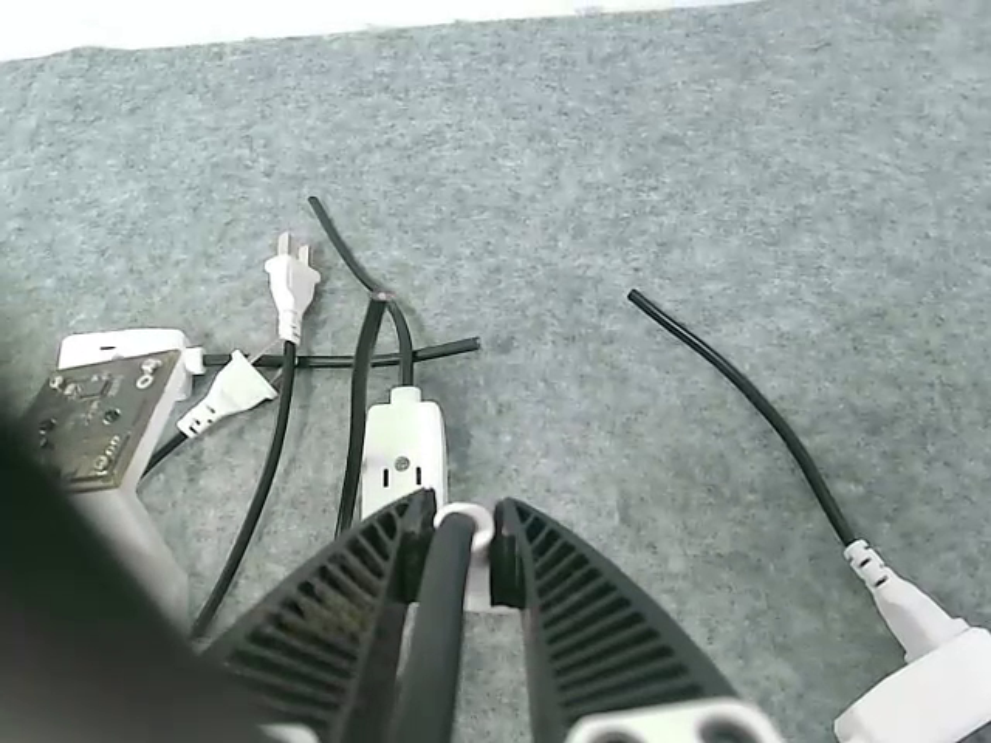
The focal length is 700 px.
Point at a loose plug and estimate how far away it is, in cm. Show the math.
Location: (290, 280)
Endpoints: (284, 232), (301, 320)
Size in pixels = sqrt((301 - 284)^2 + (320 - 232)^2) = 90 px
Physical size: about 4.0 cm
Distance from the camera = focal length * physical size / size in pixels = 700 * 4.0 / 90 = 31.1 cm
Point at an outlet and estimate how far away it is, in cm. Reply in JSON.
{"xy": [403, 455], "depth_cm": 25.6}
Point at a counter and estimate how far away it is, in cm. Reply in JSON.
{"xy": [697, 188], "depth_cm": 31.9}
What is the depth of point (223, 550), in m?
0.271
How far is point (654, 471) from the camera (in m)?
0.263
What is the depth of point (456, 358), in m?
0.295
